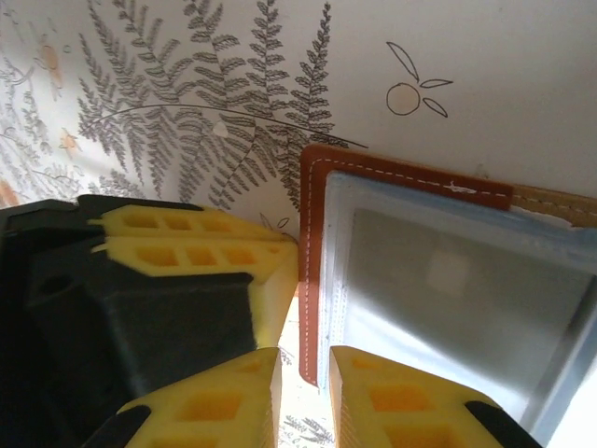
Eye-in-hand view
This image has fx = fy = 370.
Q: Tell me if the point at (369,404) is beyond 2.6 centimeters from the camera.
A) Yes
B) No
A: A
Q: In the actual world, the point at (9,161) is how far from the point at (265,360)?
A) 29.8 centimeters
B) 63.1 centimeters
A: A
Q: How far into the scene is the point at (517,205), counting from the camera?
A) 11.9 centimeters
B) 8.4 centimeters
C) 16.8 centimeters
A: B
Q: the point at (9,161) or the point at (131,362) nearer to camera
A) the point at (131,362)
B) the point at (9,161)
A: A
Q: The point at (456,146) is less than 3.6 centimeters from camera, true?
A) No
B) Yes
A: A
